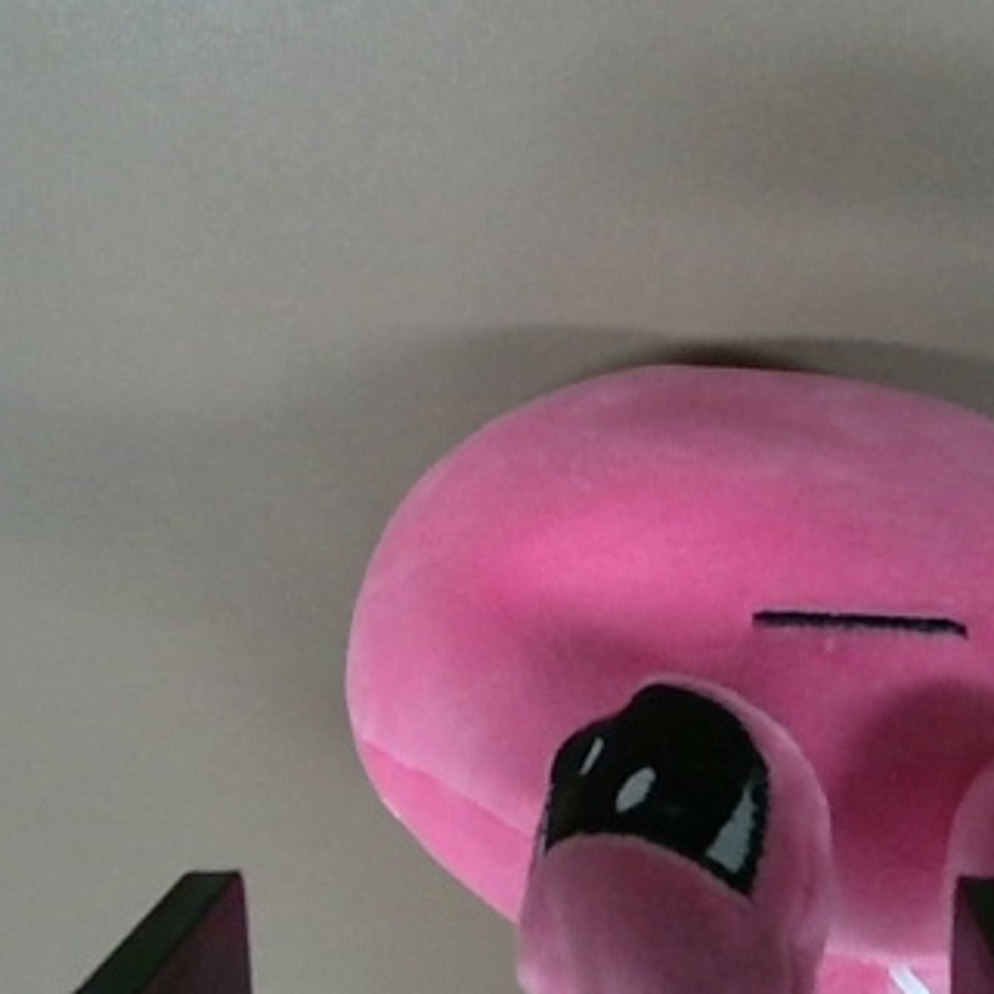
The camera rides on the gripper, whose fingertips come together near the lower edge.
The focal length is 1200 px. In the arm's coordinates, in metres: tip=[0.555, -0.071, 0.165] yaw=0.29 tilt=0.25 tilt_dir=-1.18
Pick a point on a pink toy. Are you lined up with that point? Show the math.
Pink toy: pixel (738, 658)
Where the gripper would land: (603, 870)
Offset right in the image ≈ 0.024 m
Offset up in the image ≈ 0.007 m
Image right, in the arm's axes = (cos(yaw), sin(yaw)) = (cos(0.29), sin(0.29)) = (0.958, 0.286)
Image up, in the arm's axes = (-sin(yaw), cos(yaw)) = (-0.286, 0.958)
Move = offset right · image right + offset up · image up = 0.024 · (0.958, 0.286) + 0.007 · (-0.286, 0.958) = (0.021, 0.014) m
Target = tip + move = (0.555, -0.071) + (0.021, 0.014) = (0.576, -0.057) m
Length of the move = √(0.021² + 0.014²) = 0.025 m
Lined up (within 0.02 m)? 0.025 ≥ 0.02, so no
